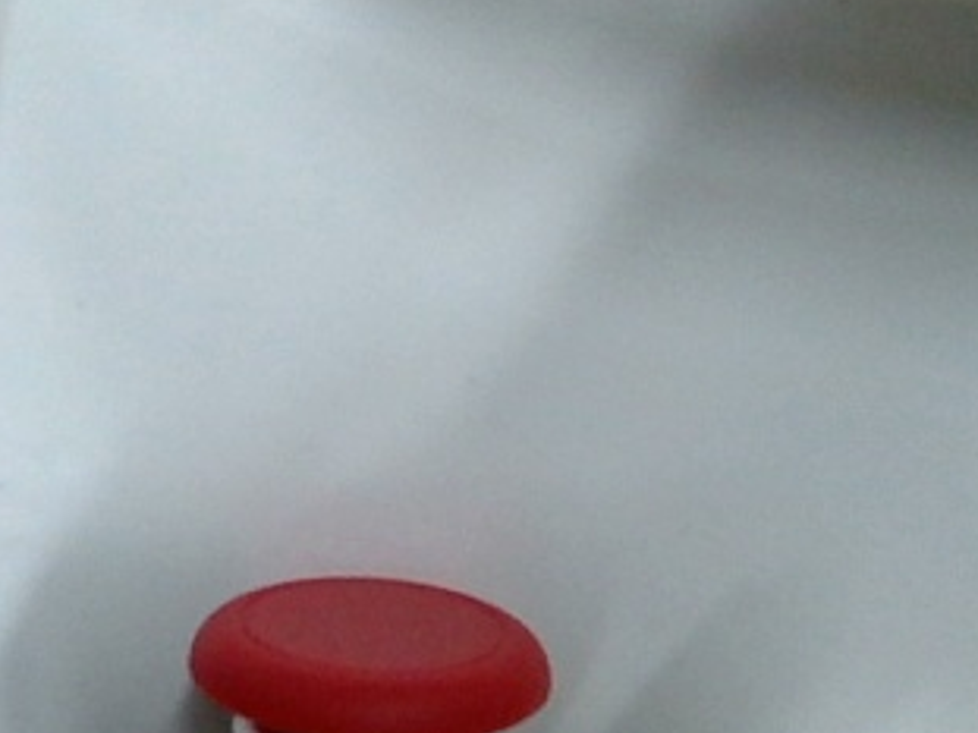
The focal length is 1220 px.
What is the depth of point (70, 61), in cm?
14.3
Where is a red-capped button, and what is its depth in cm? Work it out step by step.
Pixel: (344, 665)
Endpoints: (193, 668), (548, 668)
Apparent span = 548 − 193 = 355 px
True span ≈ 3.9 cm
Distance from the camera = focal length × true span ÷ apparent span = 1220 × 3.9 ÷ 355 = 13.4 cm
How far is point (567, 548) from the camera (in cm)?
15.4
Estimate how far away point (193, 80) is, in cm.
14.5
